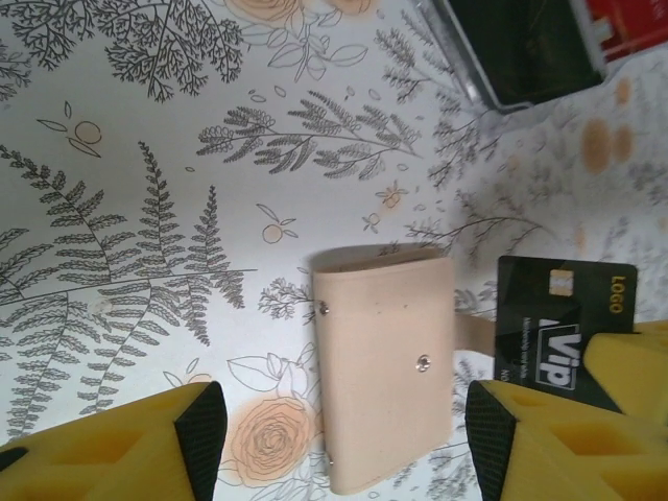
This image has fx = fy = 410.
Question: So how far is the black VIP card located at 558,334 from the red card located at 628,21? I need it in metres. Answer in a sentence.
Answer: The straight-line distance between the black VIP card located at 558,334 and the red card located at 628,21 is 0.145 metres.

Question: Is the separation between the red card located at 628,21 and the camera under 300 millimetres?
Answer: Yep

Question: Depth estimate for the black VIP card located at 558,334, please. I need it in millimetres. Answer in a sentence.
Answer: The black VIP card located at 558,334 lies at roughly 176 millimetres from the camera.

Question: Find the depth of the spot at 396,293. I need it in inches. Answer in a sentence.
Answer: Relative to the camera, the spot at 396,293 sits at a depth of 7.4 inches.

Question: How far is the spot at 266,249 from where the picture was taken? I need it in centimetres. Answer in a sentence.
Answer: From the viewpoint of this photo, the spot at 266,249 is 16.9 centimetres away.

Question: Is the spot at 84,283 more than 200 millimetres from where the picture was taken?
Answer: Nope

